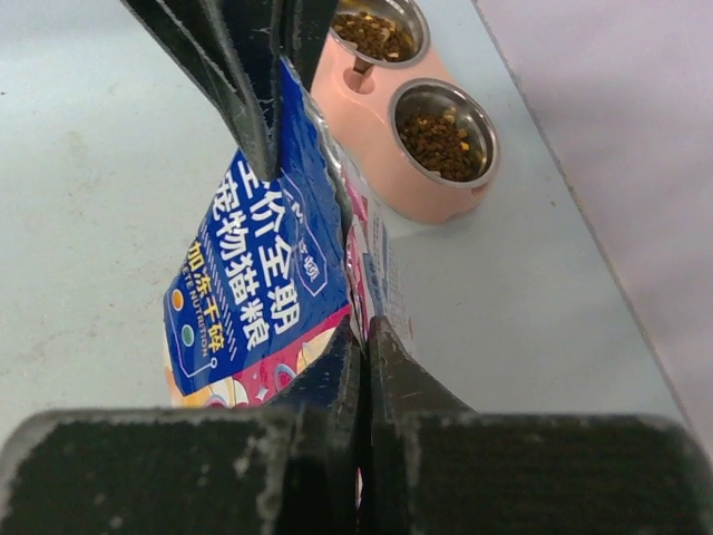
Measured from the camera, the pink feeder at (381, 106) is 47.8 cm away.
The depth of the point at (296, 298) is 18.5 cm.
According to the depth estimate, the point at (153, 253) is 39.7 cm from the camera.
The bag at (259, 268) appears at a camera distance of 20.6 cm.
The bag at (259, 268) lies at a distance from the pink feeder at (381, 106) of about 32.4 cm.
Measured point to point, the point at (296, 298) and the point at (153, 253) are 25.8 cm apart.
